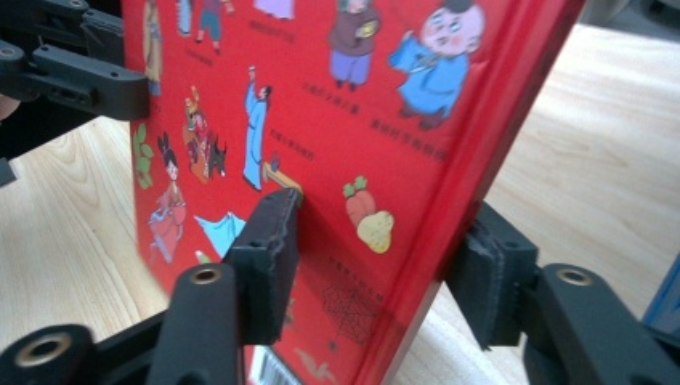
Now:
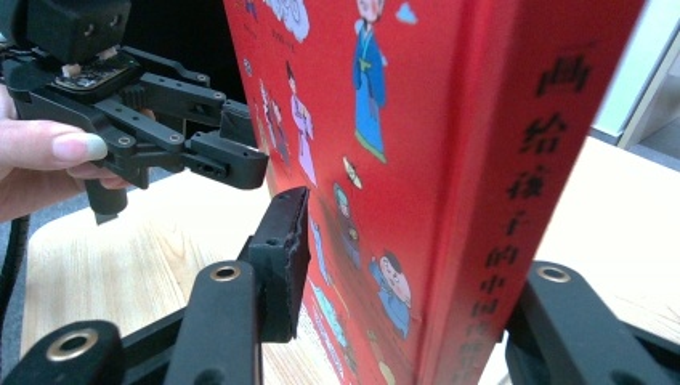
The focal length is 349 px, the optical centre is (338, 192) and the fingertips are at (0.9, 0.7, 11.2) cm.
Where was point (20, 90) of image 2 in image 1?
out of view
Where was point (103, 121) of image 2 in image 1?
out of view
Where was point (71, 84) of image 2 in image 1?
out of view
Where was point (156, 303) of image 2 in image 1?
[69, 256]
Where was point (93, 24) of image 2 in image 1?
out of view
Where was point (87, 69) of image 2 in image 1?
out of view
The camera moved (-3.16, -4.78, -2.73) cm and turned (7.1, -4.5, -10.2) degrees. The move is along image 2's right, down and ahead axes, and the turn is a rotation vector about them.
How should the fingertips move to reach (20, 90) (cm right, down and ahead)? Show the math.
Same point in image 1: out of view, so can't triangulate
Depth by eye ≈ 16.3 cm
Right of the camera ≈ -15.0 cm
Down from the camera ≈ -4.8 cm
From the fingertips = (right, down, depth) − fingertips = (-15.0, -4.8, 16.3) − (0.9, 0.7, 11.2) = (-15.9, -5.5, 5.1) cm
Between the fingers? no
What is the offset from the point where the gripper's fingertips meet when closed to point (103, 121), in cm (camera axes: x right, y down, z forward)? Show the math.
Same point in image 1: out of view, so can't triangulate
Depth by eye ≈ 17.2 cm
Right of the camera ≈ -11.7 cm
Down from the camera ≈ -3.6 cm
From the fingertips = (right, down, depth) − fingertips = (-11.7, -3.6, 17.2) − (0.9, 0.7, 11.2) = (-12.6, -4.3, 6.0) cm
Between the fingers? no
